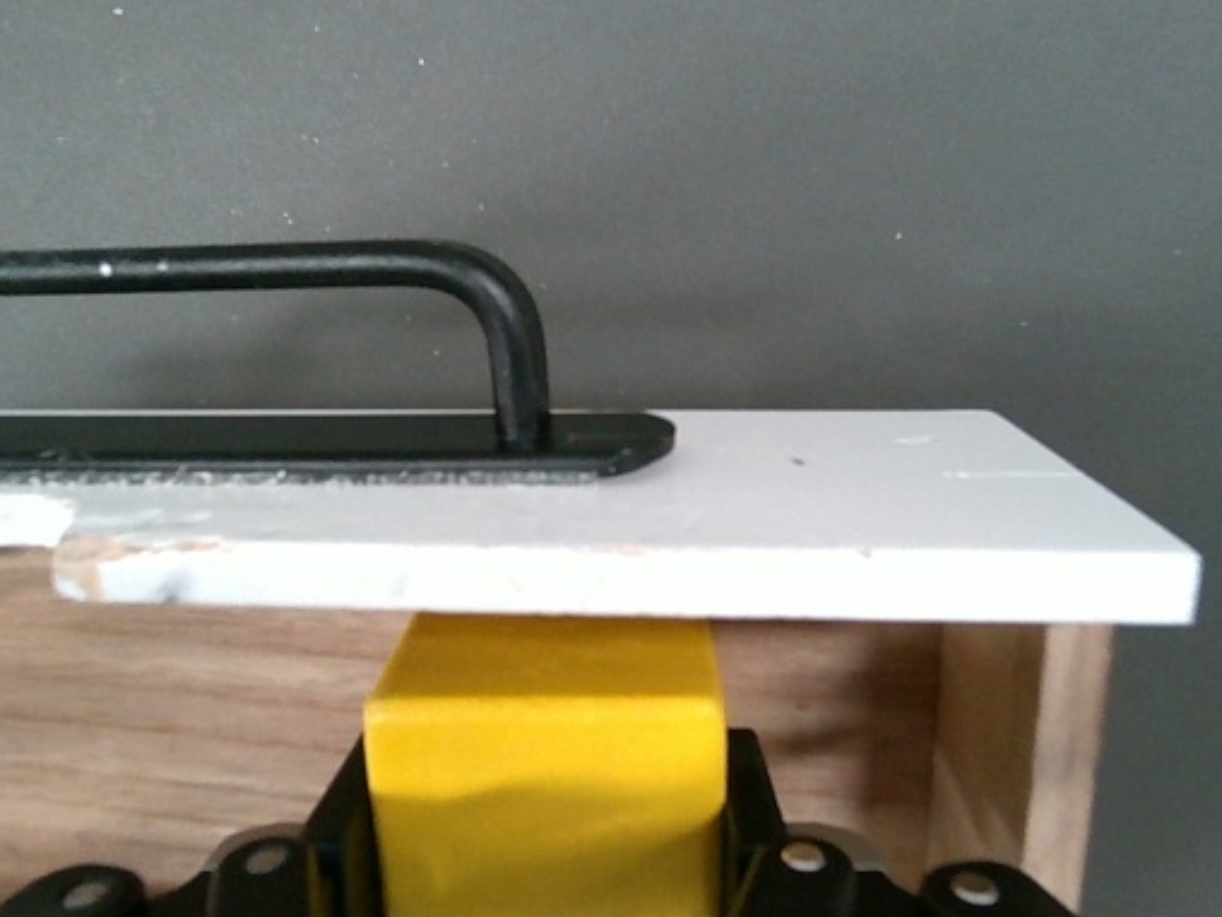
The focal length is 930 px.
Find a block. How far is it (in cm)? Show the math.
Location: (549, 752)
Endpoints: (376, 809), (720, 809)
Apparent size = 720 - 376 = 344 px
True size ≈ 4.7 cm
Distance = focal length × true size / apparent size = 930 × 4.7 / 344 = 12.7 cm
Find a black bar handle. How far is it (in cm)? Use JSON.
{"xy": [441, 265], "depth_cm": 14.4}
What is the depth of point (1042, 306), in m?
0.276
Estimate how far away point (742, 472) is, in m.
0.141
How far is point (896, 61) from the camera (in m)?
0.261
